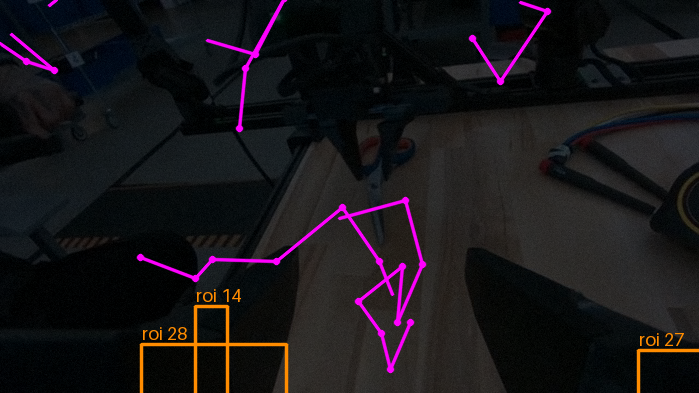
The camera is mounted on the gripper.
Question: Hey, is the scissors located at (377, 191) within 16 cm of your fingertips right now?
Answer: no

